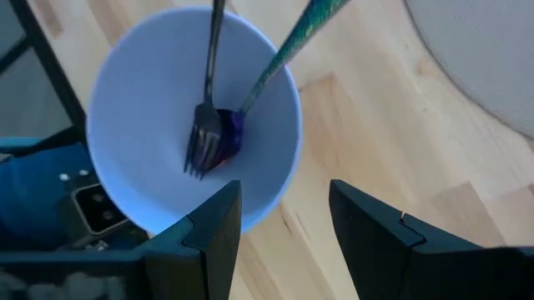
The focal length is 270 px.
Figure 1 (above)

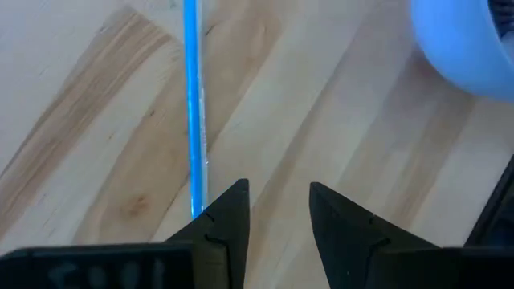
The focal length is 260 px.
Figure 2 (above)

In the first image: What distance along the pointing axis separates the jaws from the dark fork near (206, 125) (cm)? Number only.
11.2
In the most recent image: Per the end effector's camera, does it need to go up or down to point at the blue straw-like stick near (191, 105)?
up
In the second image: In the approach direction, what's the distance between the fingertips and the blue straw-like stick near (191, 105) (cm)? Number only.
5.8
